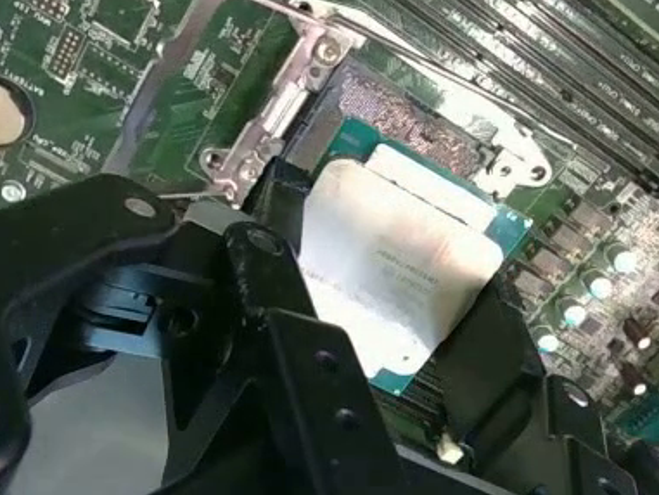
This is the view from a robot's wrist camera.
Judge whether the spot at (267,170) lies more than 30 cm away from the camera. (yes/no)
No.
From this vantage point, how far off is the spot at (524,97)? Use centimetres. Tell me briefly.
Around 22 cm.
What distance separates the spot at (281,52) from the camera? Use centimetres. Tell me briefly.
Looks like 22 cm.
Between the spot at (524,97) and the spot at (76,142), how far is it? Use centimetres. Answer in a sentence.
I get 15 cm.
